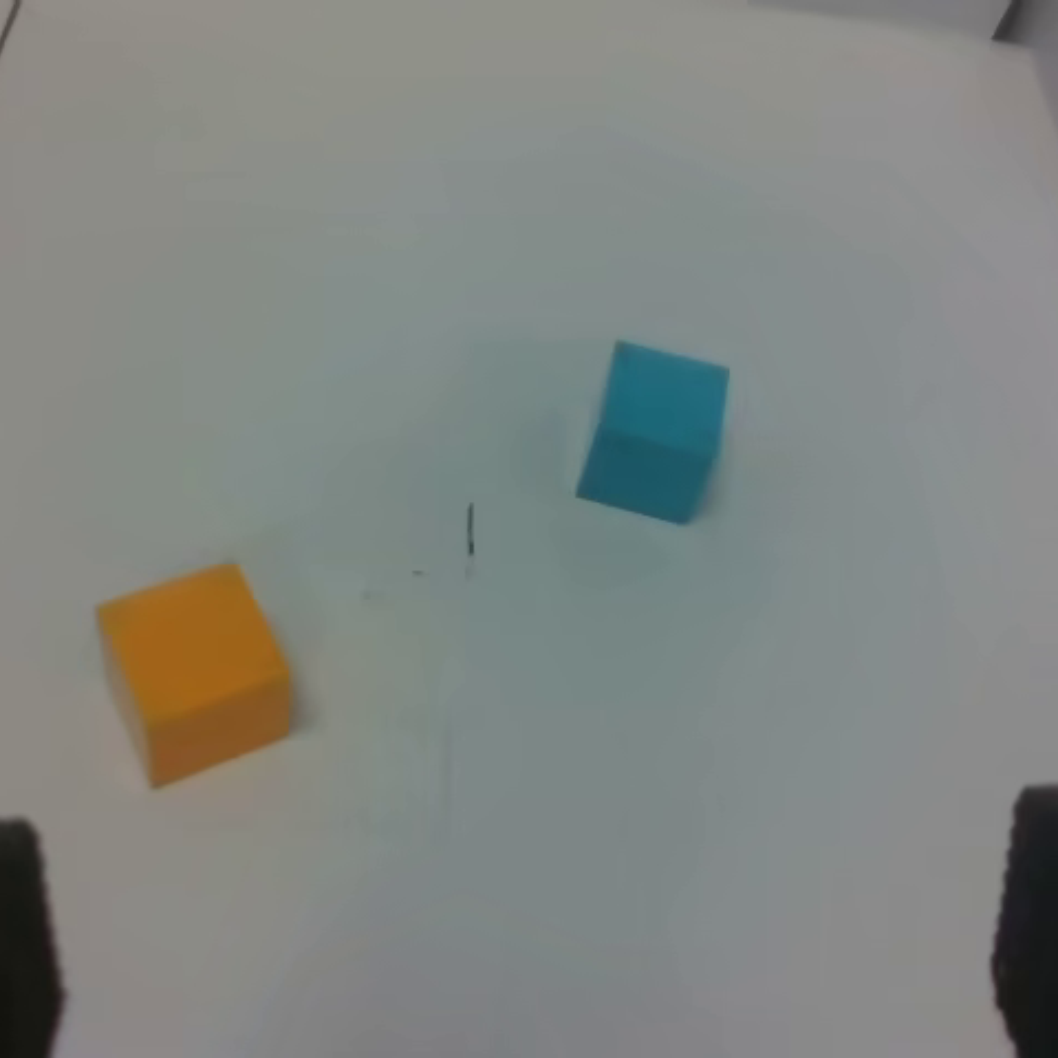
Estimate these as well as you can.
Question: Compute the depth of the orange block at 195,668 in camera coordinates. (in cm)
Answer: 35.7 centimetres

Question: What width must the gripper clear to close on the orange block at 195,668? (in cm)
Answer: 4.3 centimetres

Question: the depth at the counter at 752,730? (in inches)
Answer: 16.2 inches

